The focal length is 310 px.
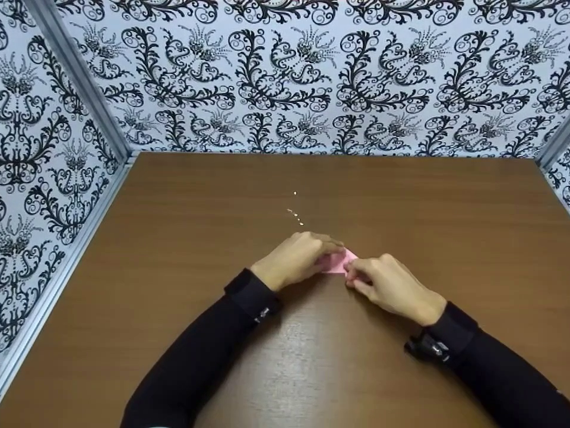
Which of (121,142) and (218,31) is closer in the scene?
(218,31)

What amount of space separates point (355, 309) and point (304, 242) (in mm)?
166

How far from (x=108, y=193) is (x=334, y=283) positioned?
66.5 centimetres

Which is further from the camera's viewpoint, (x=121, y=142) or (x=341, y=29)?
(x=121, y=142)

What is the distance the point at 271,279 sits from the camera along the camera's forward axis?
0.52 metres

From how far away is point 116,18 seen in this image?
25.87 inches

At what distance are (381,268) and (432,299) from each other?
9.0 centimetres

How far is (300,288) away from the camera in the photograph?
24.43 inches

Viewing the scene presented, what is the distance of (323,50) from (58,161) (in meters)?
0.64

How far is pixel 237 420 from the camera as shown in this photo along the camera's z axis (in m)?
0.47

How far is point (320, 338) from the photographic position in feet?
1.79

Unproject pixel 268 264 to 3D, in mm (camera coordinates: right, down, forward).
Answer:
(-28, 86, 532)

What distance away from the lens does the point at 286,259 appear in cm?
53.5

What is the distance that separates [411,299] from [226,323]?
0.976 ft

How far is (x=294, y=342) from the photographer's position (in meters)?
0.54

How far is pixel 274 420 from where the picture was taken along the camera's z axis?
0.46 metres

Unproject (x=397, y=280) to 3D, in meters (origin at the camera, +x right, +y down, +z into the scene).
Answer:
(0.184, 0.109, 0.501)

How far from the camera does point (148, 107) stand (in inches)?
32.35

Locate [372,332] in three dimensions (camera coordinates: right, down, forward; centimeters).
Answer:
(15.6, 21.1, 54.9)

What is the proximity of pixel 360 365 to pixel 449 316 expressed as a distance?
0.539 ft
